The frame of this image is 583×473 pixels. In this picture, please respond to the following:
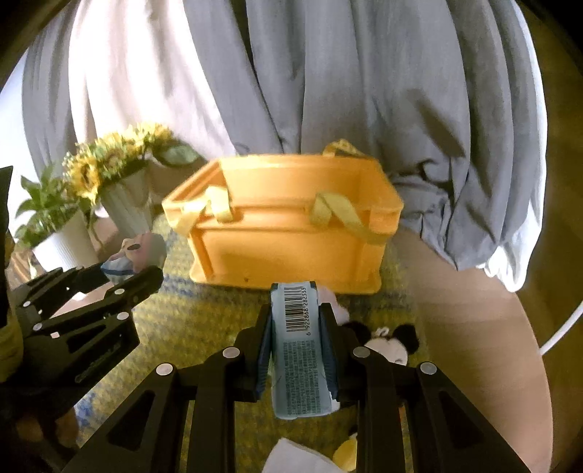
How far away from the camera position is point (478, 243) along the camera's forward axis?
0.298 meters

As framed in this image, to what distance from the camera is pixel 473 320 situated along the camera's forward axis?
0.833 ft

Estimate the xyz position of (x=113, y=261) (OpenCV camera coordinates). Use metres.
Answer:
(-0.139, 0.009, 0.131)

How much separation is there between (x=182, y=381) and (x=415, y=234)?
18.95 inches

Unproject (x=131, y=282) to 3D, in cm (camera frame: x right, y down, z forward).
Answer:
(-10.3, 2.1, 11.3)

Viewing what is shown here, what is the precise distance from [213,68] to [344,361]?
0.505 m

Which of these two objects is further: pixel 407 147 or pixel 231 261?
pixel 407 147

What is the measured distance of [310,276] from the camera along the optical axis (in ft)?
1.014

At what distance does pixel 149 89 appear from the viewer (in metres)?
0.343

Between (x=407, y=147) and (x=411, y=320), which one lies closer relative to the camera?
(x=411, y=320)

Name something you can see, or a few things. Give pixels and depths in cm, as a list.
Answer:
- light-blue tissue pack (297, 346): 9.9 cm
- black-eared plush toy (386, 342): 19.5 cm
- round wooden table (474, 309): 26.8 cm

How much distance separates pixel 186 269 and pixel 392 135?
469 millimetres

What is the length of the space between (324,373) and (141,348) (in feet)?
0.911

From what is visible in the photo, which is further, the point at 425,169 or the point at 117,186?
the point at 425,169

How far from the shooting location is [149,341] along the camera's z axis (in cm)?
24.4

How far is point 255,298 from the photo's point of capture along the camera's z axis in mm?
307

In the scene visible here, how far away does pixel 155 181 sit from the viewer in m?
0.519

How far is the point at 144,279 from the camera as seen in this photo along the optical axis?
12.5cm
